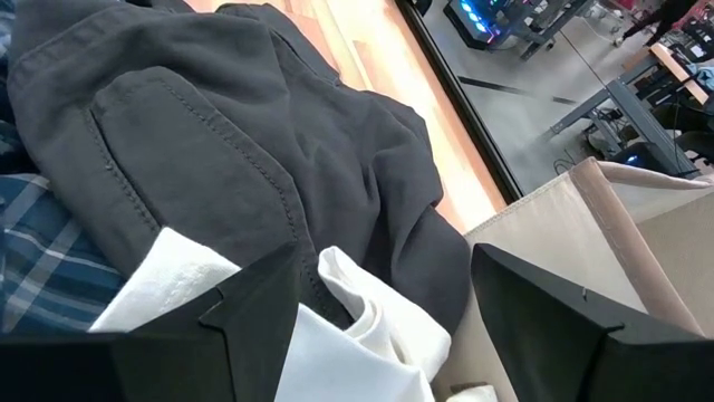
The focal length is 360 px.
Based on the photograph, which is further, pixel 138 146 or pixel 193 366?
pixel 138 146

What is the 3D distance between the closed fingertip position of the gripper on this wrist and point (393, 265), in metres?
0.063

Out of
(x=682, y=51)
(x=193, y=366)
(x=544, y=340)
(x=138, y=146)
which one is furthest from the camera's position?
(x=682, y=51)

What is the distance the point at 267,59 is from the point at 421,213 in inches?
4.64

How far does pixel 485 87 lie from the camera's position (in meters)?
2.469

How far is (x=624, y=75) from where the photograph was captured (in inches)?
94.88

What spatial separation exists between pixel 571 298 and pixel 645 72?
302.2 centimetres

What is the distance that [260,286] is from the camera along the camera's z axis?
0.074 m

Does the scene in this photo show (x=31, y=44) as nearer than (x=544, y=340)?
No

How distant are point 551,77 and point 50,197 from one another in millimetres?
3779

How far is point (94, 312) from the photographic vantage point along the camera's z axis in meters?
0.127

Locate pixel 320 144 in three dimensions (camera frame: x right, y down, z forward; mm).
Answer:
(-18, -28, 182)

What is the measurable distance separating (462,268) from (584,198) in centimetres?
6.5

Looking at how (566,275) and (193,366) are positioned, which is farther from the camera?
(566,275)

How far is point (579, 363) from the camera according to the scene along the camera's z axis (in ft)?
0.205

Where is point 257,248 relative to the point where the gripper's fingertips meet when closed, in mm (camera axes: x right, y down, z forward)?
(-51, 1, 37)

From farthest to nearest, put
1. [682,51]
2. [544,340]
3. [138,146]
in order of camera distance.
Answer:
[682,51] → [138,146] → [544,340]

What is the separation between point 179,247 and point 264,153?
7.4 cm

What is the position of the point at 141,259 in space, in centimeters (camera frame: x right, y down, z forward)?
(-7.9, 2.2, 13.1)

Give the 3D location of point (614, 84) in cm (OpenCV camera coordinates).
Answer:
(172.9, -77.6, 239.5)

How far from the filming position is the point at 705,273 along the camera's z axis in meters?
0.314

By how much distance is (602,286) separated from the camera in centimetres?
13.3

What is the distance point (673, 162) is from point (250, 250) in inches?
105.33

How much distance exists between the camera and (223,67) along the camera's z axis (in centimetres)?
16.6

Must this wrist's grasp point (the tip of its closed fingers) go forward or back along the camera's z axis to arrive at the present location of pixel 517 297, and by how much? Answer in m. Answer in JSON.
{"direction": "back", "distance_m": 0.028}

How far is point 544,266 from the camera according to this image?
15.5cm

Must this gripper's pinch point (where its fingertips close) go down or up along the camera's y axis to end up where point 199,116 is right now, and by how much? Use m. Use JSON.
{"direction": "up", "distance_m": 0.053}
